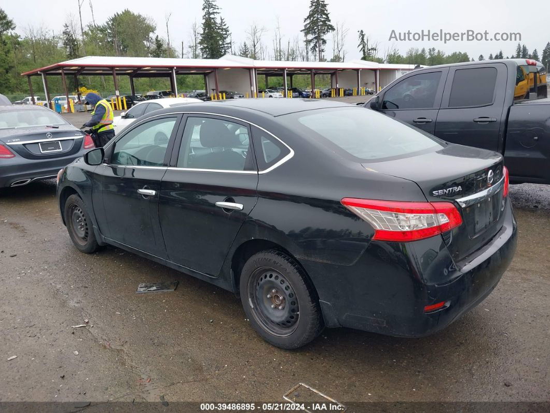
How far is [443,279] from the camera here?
246cm

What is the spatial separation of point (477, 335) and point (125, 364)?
8.10ft

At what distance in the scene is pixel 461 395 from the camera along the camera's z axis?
102 inches

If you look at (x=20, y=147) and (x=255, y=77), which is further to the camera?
(x=255, y=77)

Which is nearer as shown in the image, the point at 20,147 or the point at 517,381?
the point at 517,381

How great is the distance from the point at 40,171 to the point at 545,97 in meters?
7.89

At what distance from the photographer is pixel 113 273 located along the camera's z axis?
4.55 metres

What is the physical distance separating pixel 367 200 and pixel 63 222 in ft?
13.5

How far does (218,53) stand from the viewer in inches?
3135

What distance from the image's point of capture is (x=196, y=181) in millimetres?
3397

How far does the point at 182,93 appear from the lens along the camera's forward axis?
170ft

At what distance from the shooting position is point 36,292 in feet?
13.7

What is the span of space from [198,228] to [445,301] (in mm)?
1822

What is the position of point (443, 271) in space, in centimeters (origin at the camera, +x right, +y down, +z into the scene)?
(93, 36, 246)

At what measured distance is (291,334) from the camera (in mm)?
3020

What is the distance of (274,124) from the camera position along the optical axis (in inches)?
122

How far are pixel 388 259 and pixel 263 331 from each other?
1.20m

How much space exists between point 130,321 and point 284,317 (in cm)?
135

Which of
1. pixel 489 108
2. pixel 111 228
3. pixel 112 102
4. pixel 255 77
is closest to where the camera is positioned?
pixel 111 228

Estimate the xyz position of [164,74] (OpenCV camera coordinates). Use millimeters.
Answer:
(-11245, -13495, 45438)

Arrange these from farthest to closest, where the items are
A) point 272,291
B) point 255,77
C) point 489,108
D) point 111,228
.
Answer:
point 255,77 → point 489,108 → point 111,228 → point 272,291

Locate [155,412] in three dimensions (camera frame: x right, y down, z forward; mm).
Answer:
(-687, 1181, 2561)

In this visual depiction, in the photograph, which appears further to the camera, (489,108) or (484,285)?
(489,108)
